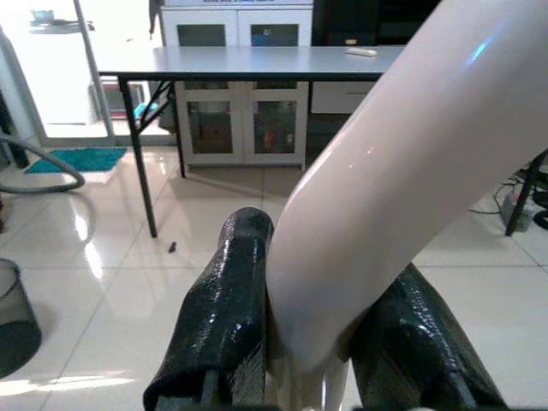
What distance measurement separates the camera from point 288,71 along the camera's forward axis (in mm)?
1082

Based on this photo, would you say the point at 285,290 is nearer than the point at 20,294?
Yes

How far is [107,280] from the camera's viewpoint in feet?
4.041

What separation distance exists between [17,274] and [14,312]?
0.327ft

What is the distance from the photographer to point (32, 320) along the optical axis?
1.001 meters

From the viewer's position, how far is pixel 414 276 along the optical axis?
0.220 feet

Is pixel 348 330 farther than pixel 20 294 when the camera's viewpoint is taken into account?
No

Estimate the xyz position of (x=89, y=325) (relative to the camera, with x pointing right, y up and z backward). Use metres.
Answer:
(-0.571, -0.379, -1.072)

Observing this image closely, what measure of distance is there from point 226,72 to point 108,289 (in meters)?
0.829

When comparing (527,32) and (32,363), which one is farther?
(32,363)

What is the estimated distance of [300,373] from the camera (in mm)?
69

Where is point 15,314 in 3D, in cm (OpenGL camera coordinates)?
(-68.8, -29.7, -92.6)

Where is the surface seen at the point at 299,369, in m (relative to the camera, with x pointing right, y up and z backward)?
(0.005, -0.033, -0.068)

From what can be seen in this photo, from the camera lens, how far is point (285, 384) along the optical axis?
7.2 cm

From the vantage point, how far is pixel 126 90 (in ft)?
3.716

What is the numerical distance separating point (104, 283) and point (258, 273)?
1323 mm

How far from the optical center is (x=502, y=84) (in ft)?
0.189

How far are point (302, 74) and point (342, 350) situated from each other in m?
1.108

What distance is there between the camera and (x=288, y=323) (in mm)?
63
